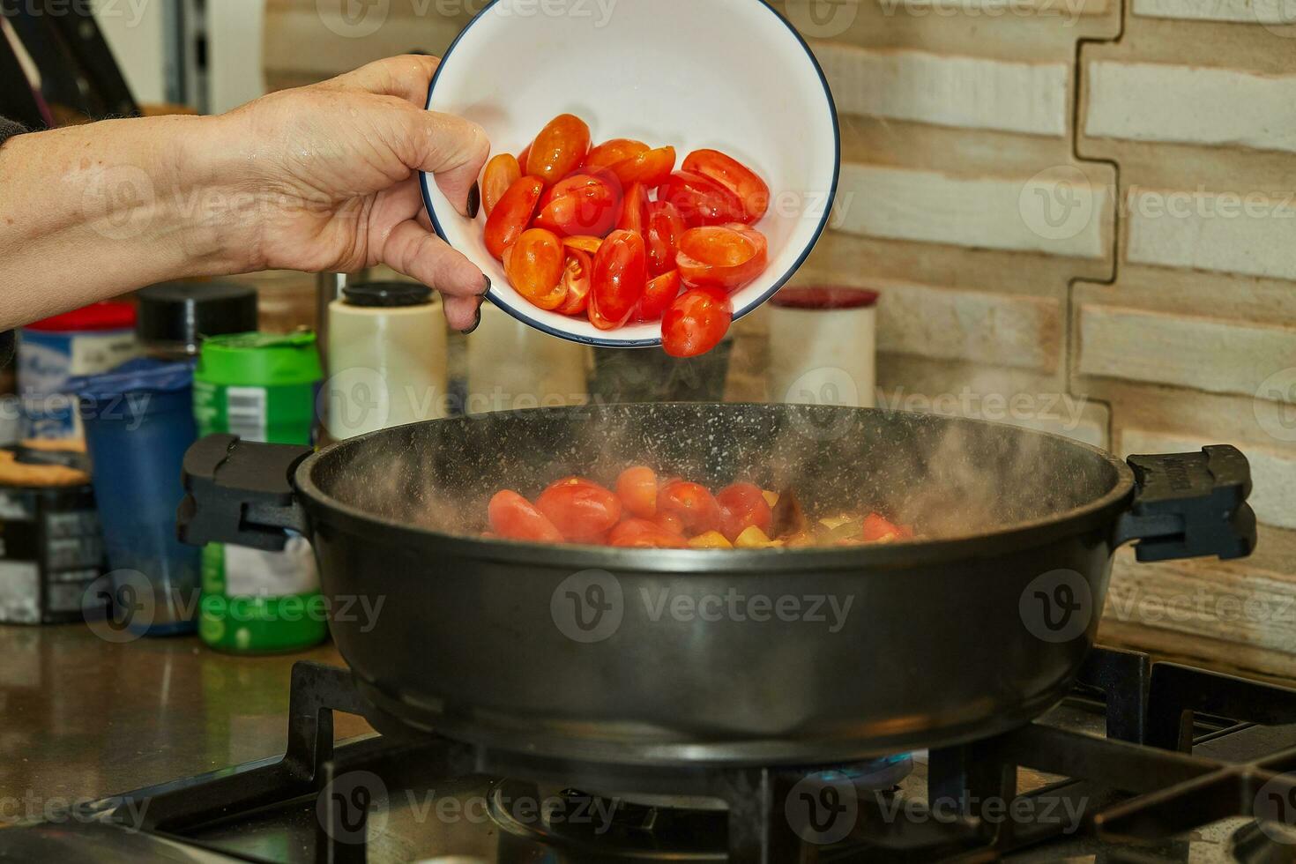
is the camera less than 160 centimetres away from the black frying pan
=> yep
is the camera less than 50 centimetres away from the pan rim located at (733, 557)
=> nope
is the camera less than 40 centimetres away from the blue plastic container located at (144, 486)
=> nope
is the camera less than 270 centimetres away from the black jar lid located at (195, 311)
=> yep
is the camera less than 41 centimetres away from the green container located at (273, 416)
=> nope
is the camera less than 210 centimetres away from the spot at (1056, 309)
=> yep
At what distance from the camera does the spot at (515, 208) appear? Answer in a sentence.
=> Along the camera's viewing axis, the spot at (515, 208) is 89.6 centimetres out.
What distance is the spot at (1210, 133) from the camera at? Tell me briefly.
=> The scene depth at the spot at (1210, 133) is 95.7 centimetres.
